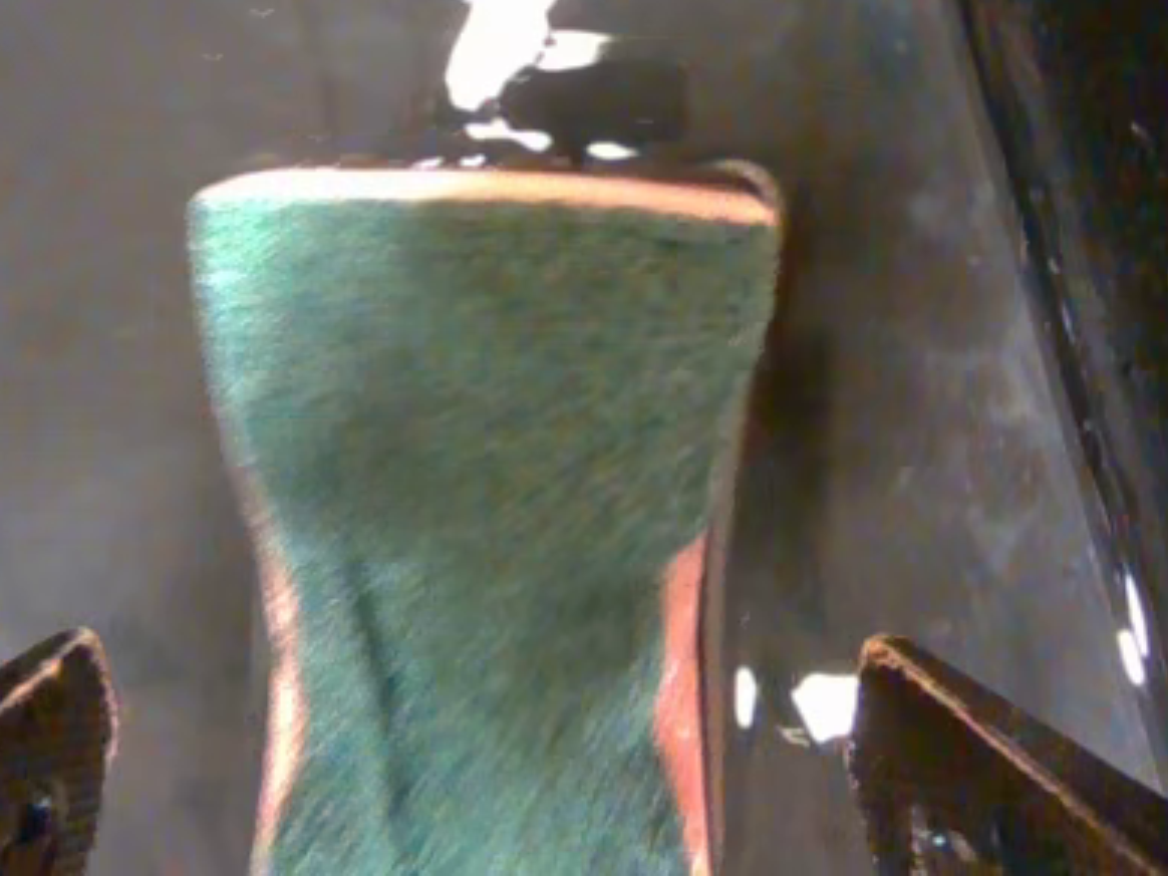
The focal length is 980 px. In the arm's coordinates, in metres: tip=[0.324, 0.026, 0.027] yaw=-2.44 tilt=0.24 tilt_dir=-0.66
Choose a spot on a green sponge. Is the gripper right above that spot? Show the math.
Green sponge: pixel (489, 329)
Going straight down, the gripper lands at: (475, 669)
Offset right in the picture ≈ 0.001 m
Offset up in the picture ≈ 0.035 m
Picture right, in the arm's axes = (cos(yaw), sin(yaw)) = (cos(-2.44), sin(-2.44)) = (-0.764, -0.645)
Picture up, in the arm's axes = (-sin(yaw), cos(yaw)) = (0.645, -0.764)
Move = offset right × picture right + offset up × picture up = 0.001 × (-0.764, -0.645) + 0.035 × (0.645, -0.764) = (0.022, -0.027) m
Goal = tip + move = (0.324, 0.026) + (0.022, -0.027) = (0.346, -0.001) m
Distance to move = √(0.022² + (-0.027)²) = 0.035 m
Lined up (within 0.02 m)? 0.035 ≥ 0.02, so no
